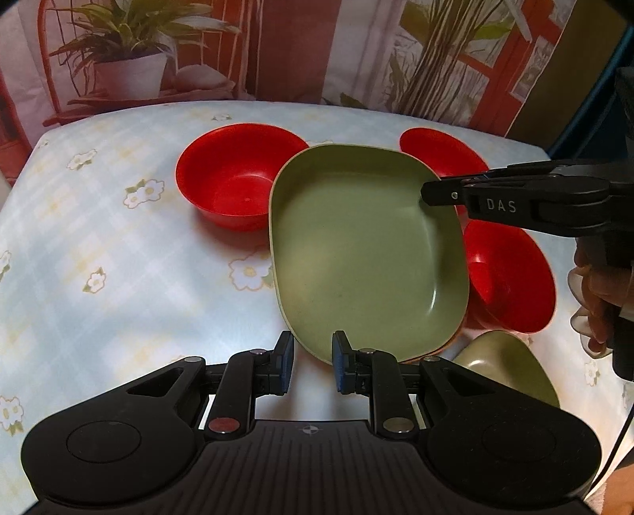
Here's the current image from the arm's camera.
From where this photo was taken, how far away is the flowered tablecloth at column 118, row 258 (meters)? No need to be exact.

0.21

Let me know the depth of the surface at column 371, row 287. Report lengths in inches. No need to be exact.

7

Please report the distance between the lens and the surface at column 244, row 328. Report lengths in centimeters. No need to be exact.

20

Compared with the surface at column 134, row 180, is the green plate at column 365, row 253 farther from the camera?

No.

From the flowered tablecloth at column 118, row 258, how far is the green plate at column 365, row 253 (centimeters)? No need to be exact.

19

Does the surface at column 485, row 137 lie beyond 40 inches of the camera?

No.

